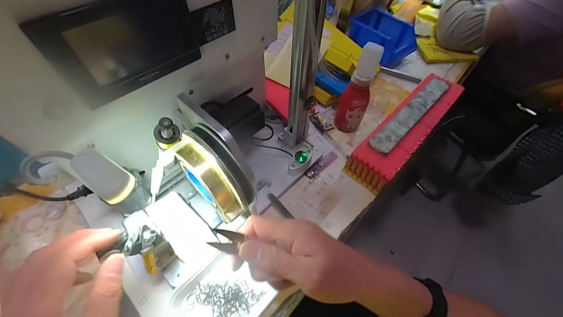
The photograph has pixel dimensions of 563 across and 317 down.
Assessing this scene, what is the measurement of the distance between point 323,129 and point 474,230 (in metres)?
1.166

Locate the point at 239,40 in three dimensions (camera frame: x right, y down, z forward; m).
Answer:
(-0.060, -0.170, 0.342)

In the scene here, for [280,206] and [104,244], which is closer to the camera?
[104,244]

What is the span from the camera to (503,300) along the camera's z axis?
120.2 cm

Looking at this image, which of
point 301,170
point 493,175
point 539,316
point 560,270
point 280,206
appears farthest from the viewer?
point 539,316

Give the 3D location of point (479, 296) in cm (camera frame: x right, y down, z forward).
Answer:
(106.1, 74.2, 128.1)

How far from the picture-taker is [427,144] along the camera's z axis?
111.1cm

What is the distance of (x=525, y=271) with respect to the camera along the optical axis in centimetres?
111.2

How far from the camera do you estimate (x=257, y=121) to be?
429mm

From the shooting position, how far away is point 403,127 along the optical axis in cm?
46.4

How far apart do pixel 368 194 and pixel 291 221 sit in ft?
0.876

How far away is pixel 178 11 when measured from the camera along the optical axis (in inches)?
10.00

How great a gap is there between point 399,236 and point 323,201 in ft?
4.110

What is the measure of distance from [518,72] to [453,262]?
104.6 centimetres

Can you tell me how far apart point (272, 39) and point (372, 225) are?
1.398 meters

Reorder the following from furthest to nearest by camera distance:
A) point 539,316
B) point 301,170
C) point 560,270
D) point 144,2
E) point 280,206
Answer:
point 539,316, point 560,270, point 301,170, point 280,206, point 144,2

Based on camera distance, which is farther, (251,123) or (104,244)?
(251,123)

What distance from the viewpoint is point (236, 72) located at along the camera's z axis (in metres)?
0.398

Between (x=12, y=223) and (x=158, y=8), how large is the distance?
454 mm

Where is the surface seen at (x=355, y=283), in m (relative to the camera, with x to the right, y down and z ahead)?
(0.072, 0.120, 0.230)

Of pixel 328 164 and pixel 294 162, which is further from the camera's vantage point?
pixel 328 164

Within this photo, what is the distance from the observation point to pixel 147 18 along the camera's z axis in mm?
237

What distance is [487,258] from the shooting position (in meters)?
1.199
